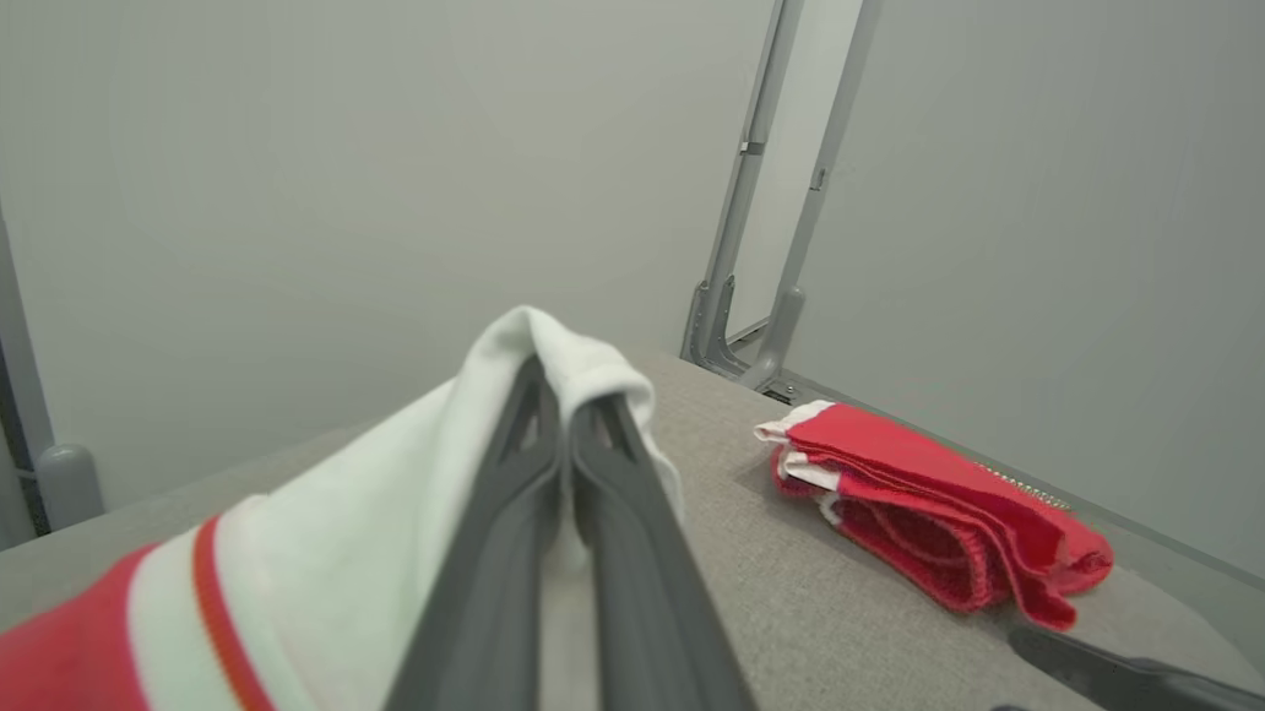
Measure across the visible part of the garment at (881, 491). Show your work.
Physical size ≈ 18.6 cm
Edge pixels: (759, 425), (1072, 595)
Size in pixels = √((1072 - 759)² + (595 - 425)²) = 356 px
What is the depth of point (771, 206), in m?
1.096
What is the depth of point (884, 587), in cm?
29.4
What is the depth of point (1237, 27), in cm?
56.2
